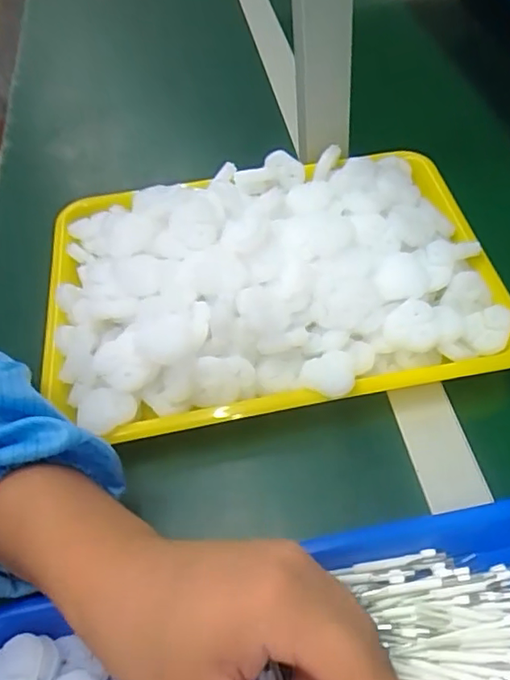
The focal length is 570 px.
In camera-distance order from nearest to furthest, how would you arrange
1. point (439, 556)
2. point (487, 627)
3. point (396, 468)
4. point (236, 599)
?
point (236, 599)
point (487, 627)
point (439, 556)
point (396, 468)

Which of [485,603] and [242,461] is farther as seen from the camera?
[242,461]

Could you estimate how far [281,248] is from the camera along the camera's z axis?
0.407 metres

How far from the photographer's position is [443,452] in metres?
0.386

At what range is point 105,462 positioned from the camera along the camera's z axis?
0.327m

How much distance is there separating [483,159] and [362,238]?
773 millimetres

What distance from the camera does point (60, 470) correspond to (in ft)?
0.999

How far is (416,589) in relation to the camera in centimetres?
30.0

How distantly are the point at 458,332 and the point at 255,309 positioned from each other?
13.9 centimetres

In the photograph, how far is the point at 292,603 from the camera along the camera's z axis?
0.704 feet

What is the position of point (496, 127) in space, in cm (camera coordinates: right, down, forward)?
(42.3, -37.1, 97.9)

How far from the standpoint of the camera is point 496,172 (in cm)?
105.1

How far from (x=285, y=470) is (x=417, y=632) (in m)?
0.135

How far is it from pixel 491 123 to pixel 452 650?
939 mm

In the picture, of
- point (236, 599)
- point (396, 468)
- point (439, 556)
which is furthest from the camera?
point (396, 468)

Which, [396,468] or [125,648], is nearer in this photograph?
[125,648]

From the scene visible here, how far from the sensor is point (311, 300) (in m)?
0.393

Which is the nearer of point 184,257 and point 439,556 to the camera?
point 439,556

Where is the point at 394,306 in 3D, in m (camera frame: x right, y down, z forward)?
(0.096, -0.023, 0.387)

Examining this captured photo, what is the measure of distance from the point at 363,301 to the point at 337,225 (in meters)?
0.063

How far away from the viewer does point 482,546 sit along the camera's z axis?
0.314m

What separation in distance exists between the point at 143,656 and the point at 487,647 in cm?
16.8

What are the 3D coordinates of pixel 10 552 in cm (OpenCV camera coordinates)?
(-11.6, 10.2, 28.3)
